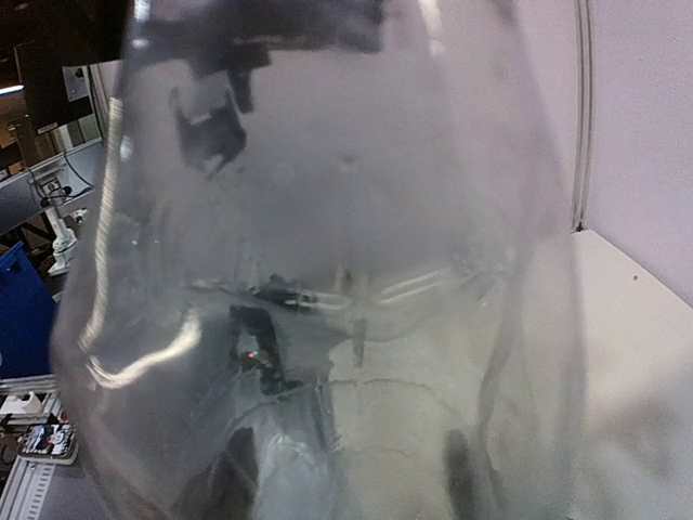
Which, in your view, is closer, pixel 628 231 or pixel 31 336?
pixel 628 231

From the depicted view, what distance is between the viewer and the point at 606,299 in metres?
0.579

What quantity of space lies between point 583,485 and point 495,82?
685 mm

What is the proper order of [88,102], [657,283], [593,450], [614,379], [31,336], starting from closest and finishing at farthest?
[593,450]
[614,379]
[657,283]
[88,102]
[31,336]

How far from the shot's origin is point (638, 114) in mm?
560

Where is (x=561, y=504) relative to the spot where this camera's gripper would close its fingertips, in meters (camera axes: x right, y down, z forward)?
(0.240, 0.225, 0.212)

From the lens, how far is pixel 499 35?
0.584m

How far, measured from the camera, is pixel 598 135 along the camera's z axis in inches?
27.79

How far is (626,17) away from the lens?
1.611ft

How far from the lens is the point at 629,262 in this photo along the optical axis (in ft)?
2.141

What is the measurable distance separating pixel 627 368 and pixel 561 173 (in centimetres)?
52.2

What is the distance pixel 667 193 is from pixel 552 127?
306mm

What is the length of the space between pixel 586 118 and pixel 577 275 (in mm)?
383

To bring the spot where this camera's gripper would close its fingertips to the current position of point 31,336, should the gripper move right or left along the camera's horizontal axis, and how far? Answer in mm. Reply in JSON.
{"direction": "left", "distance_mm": 971}

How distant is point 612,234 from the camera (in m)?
0.731

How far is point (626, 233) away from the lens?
0.681 meters

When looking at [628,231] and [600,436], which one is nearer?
[600,436]

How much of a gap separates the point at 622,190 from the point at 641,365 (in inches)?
16.92

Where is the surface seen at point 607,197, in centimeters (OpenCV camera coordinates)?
(62.0, -14.6, 72.3)

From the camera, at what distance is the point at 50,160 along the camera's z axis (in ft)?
1.993

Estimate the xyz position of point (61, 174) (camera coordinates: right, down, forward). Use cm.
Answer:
(-64.0, -18.7, 63.7)

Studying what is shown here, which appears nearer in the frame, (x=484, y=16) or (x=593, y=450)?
(x=593, y=450)

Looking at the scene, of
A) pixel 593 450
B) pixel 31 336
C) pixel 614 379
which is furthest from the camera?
pixel 31 336

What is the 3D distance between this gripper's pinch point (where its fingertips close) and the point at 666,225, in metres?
0.799

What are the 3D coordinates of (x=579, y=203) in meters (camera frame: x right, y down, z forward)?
(0.598, -0.144, 0.819)

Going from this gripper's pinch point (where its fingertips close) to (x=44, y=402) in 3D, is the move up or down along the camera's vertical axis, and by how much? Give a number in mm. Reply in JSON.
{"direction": "down", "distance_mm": 246}

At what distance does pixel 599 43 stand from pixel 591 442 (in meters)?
0.798
